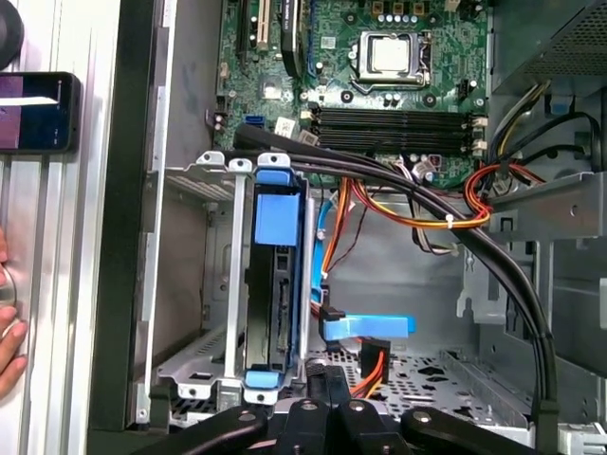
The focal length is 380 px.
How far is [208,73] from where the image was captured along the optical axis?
33.0 cm

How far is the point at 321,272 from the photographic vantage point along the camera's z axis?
0.278 m

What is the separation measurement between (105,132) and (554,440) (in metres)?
0.419

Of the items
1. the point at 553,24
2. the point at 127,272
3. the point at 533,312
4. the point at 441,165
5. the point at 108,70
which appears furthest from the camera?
the point at 108,70

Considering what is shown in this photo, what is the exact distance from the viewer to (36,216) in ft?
1.210

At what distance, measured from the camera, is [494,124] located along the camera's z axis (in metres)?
0.343

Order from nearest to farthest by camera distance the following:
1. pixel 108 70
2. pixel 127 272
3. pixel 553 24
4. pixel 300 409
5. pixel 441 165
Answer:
1. pixel 300 409
2. pixel 127 272
3. pixel 553 24
4. pixel 441 165
5. pixel 108 70

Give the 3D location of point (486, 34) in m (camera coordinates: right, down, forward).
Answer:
(0.167, -0.181, 0.340)

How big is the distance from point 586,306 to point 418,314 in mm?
127

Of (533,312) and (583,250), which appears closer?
(533,312)

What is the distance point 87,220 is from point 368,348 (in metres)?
0.306

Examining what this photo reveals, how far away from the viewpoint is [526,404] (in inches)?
9.29

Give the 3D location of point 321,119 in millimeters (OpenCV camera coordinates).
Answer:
(15, -100, 334)

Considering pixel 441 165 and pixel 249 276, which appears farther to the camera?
pixel 441 165

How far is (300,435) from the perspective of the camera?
0.094m

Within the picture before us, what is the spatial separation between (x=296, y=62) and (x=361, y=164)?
103 mm

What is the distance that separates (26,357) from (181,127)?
28.0cm

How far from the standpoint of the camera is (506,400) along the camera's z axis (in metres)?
0.221

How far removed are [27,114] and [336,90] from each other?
299 millimetres

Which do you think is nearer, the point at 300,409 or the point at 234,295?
the point at 300,409

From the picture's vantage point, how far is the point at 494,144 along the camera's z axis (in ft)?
1.066

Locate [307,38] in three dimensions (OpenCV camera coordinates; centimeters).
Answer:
(0.3, -16.5, 31.6)

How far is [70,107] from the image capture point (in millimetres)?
358
